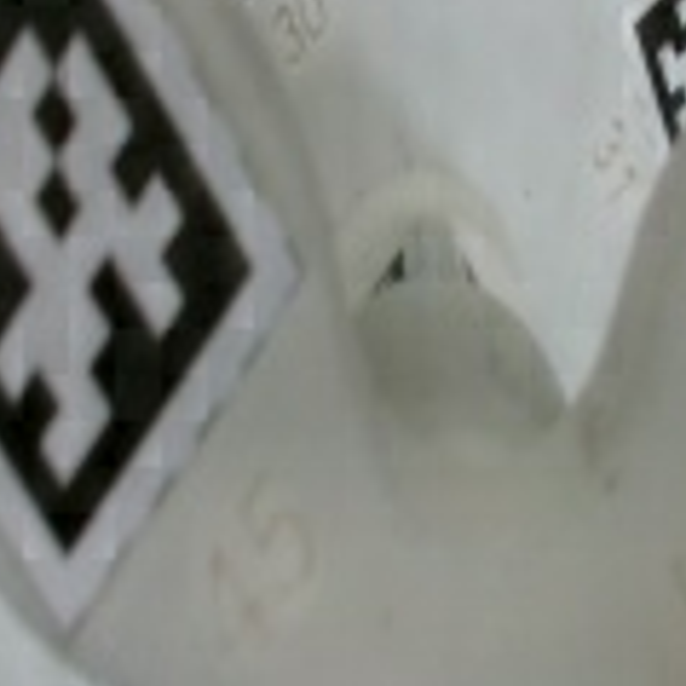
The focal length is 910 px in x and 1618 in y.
Estimate depth: point <210, 164>.
about 6.5 centimeters
From the camera, how far is point <198, 164>?
about 6.5 centimeters
Is point <481, 625> more distant from the camera than 4.9 centimeters?
yes
Checking: how far is point <239, 285> from my camera right now?
about 6.6 centimeters
Tell me how far into the scene point <95, 441> sits, measured from the camera.
about 6.9 centimeters
How far does the camera sit from point <239, 193>?
about 6.5 centimeters
Estimate how far from the lens point <337, 562> is.
about 6.9 centimeters
